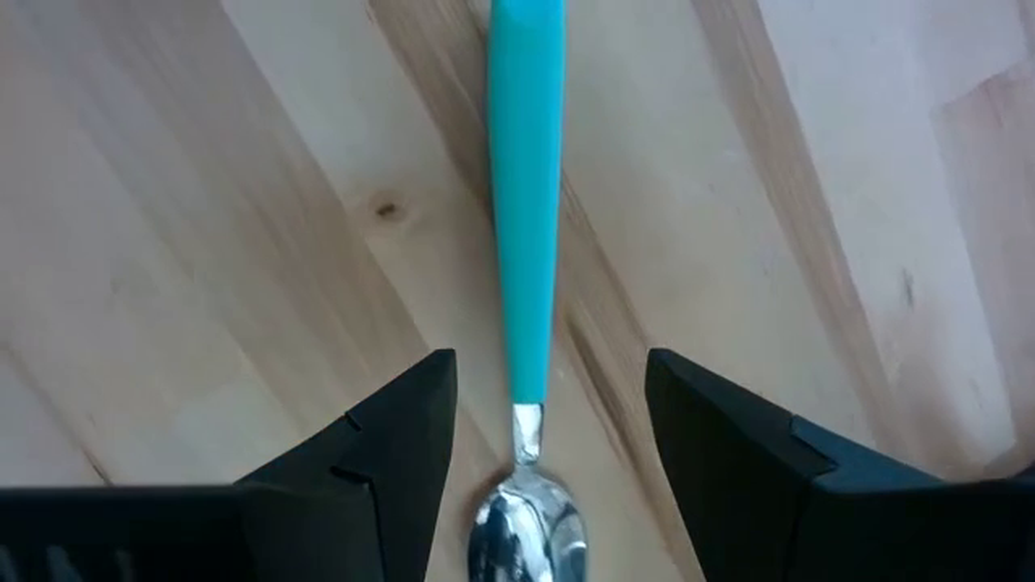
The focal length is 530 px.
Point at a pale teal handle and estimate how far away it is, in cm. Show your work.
Location: (526, 29)
Endpoints: (494, 202), (558, 202)
Size in pixels = 558 - 494 = 64 px
True size: about 1.7 cm
Distance = focal length * true size / size in pixels = 530 * 1.7 / 64 = 14.1 cm
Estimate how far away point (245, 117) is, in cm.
13.3
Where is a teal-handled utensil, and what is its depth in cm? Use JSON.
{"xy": [526, 547], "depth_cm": 16.3}
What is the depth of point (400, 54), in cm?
13.7
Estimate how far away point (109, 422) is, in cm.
14.1
